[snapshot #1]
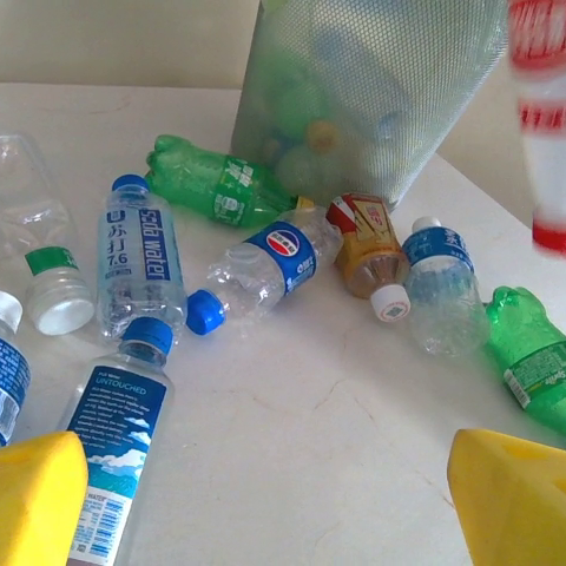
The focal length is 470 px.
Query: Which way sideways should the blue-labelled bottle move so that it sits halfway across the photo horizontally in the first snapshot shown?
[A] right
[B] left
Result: A
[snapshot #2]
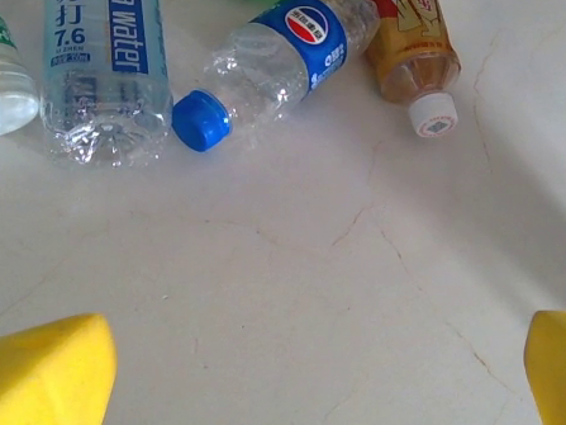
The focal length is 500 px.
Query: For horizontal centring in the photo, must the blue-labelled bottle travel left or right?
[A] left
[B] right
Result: B
